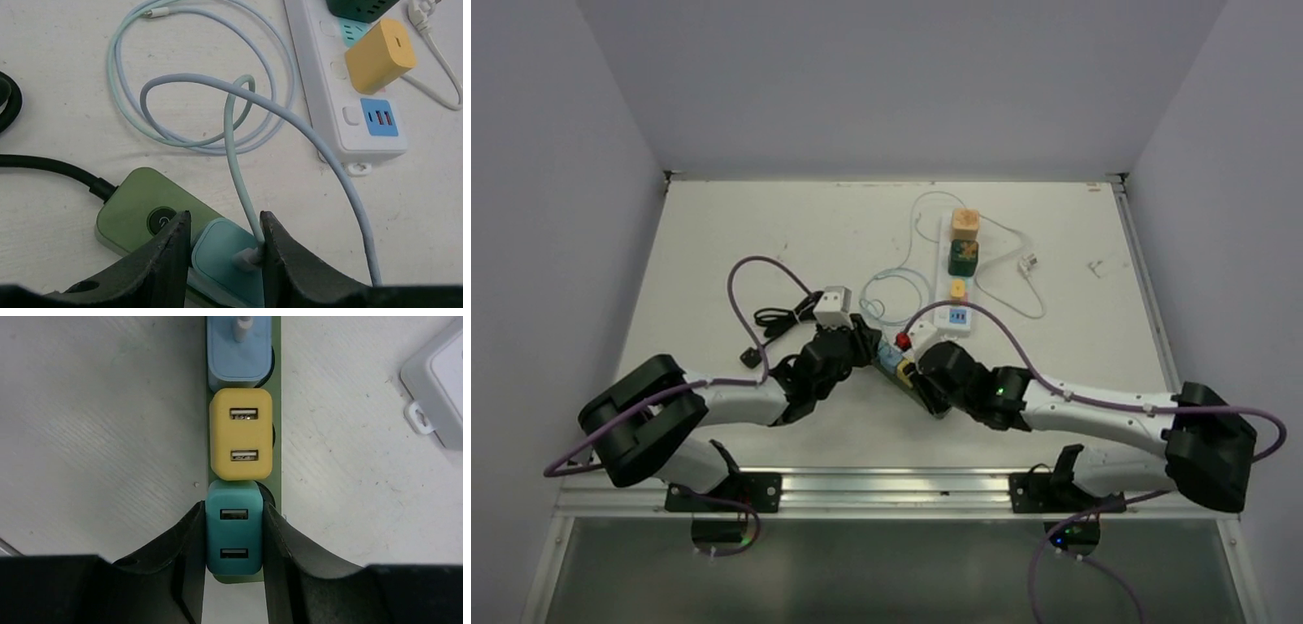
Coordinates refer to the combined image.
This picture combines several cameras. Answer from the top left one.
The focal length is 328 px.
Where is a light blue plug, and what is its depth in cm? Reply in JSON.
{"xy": [224, 268], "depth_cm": 13.7}
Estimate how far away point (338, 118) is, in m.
0.250
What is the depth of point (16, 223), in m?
0.171
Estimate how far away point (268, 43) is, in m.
0.285
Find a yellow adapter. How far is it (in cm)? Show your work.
Position in the image: (381, 54)
Opposite edges: (365, 34), (393, 80)
Apparent size = √((393 − 365)² + (80 − 34)²) = 54 px
Real size ≈ 4.3 cm
Depth = focal length × real size / apparent size = 328 × 4.3 / 54 = 26.1 cm
